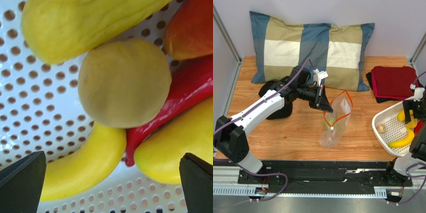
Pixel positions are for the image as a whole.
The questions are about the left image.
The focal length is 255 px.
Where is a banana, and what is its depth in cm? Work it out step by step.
Position in the image: (79, 168)
Endpoints: (72, 153), (97, 183)
Size in pixels = sqrt((97 - 72)**2 + (183 - 153)**2) = 39 px
Physical size ~ 3.5 cm
Distance from the camera = focal length * physical size / size in pixels = 255 * 3.5 / 39 = 22.9 cm
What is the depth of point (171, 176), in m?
0.200
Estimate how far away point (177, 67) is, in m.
0.192
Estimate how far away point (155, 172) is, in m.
0.205
